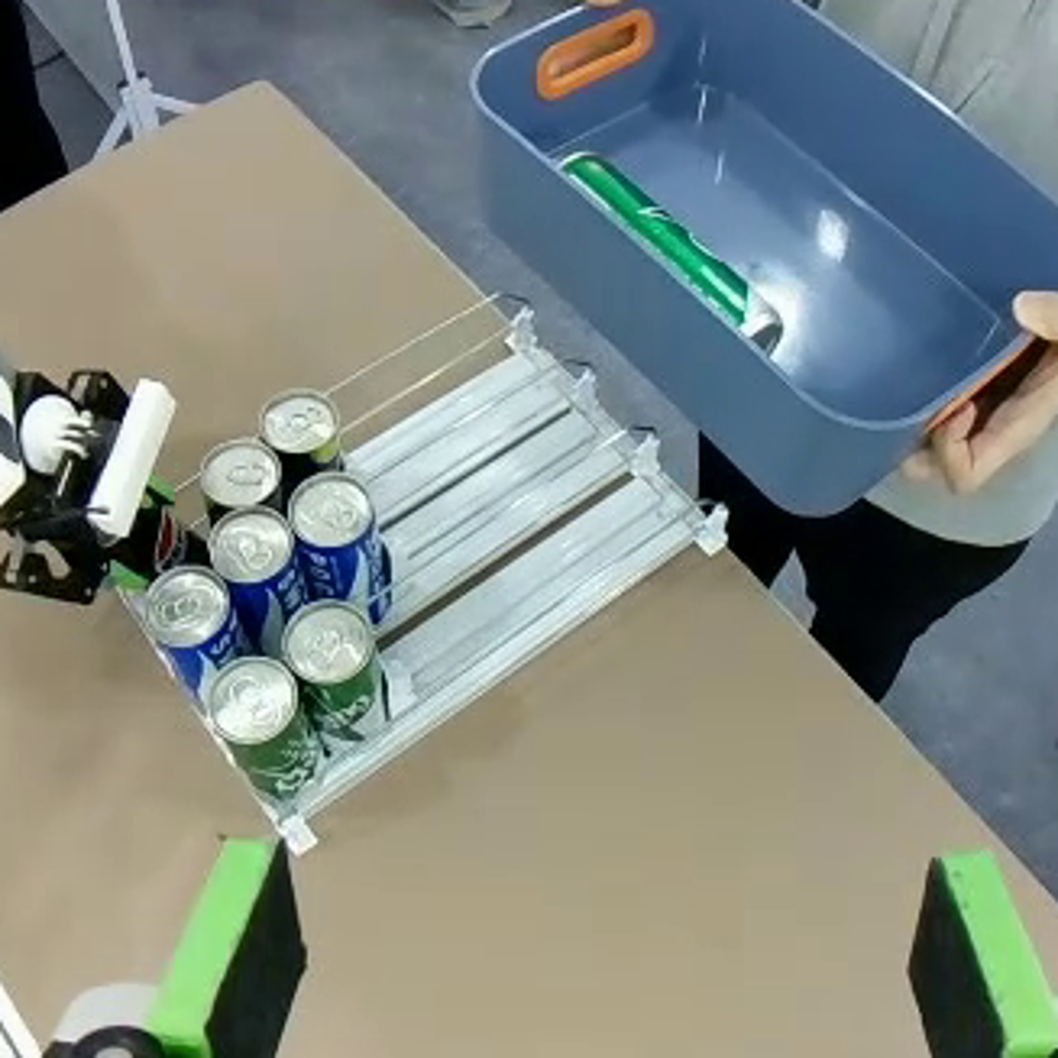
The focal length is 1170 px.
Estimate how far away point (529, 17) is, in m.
2.43
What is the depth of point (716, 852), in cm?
74.5
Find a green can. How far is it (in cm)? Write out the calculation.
Location: (325, 648)
Endpoints: (302, 688), (375, 654)
Size in the image = √((375 - 302)² + (688 - 654)²) = 81 px
Real size ≈ 4.6 cm
Distance from the camera = focal length × real size / size in the image = 1170 × 4.6 / 81 = 66.4 cm
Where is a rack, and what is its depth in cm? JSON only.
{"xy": [529, 506], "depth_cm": 85.2}
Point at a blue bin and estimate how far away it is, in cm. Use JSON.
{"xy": [807, 163], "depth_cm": 69.4}
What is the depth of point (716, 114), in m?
0.72
